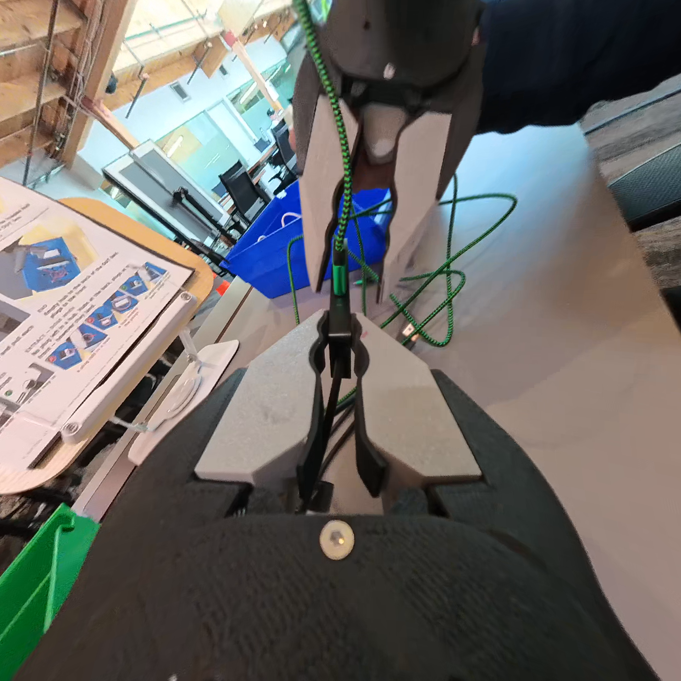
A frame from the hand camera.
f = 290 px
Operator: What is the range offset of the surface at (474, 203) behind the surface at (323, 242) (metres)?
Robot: 0.164 meters.
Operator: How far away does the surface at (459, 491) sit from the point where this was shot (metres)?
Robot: 0.061 meters.
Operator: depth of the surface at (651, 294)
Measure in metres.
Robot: 0.164 meters.
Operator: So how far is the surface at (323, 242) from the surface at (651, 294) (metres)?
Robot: 0.191 meters.
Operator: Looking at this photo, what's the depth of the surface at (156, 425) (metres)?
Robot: 0.471 meters.
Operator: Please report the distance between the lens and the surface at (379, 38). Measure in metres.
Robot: 0.140 meters.
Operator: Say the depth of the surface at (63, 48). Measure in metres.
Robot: 3.989 meters.
